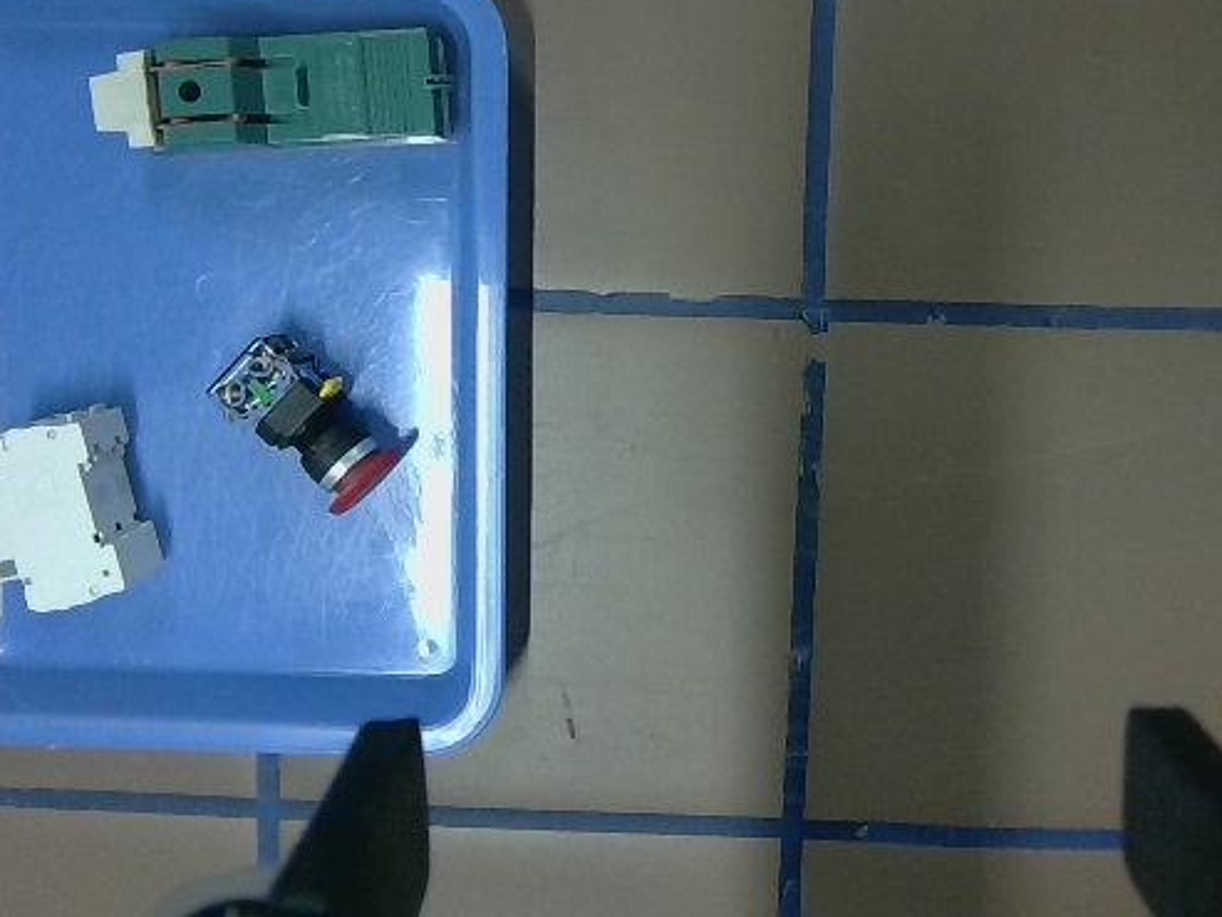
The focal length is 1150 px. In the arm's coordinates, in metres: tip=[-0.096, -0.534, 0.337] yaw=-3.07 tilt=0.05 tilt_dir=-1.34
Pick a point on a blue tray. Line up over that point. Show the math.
Blue tray: at (60, 266)
Going straight down, the gripper lands at: (717, 404)
Error right in the picture ≈ -0.283 m
Error up in the picture ≈ 0.067 m
Picture right, in the arm's axes = (cos(yaw), sin(yaw)) = (cos(-3.07), sin(-3.07)) = (-0.997, -0.072)
Picture up, in the arm's axes = (-sin(yaw), cos(yaw)) = (0.072, -0.997)
Move = error right * picture right + error up * picture up = -0.283 * (-0.997, -0.072) + 0.067 * (0.072, -0.997) = (0.287, -0.046) m
New position = tip + move = (-0.096, -0.534) + (0.287, -0.046) = (0.191, -0.580) m
Distance to move = sqrt(0.287^2 + (-0.046)^2) = 0.291 m
Lined up already (within 0.02 m)? 0.291 >= 0.02, so no
